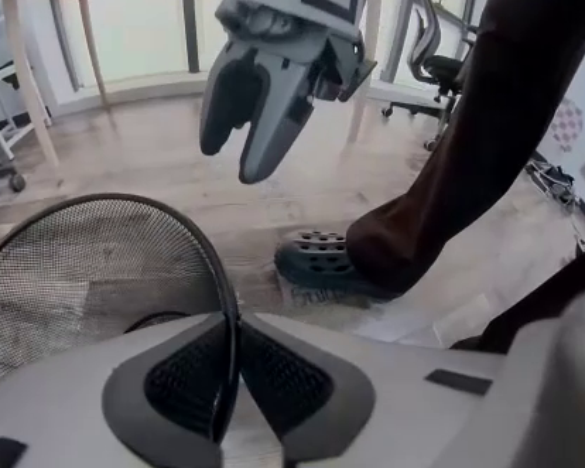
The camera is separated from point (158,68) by 103.4 cm.
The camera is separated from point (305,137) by 84.1 cm.
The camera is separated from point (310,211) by 57.4 cm.
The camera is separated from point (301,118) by 14.3 cm.
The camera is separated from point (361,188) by 68.7 cm.
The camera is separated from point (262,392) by 8.8 cm.
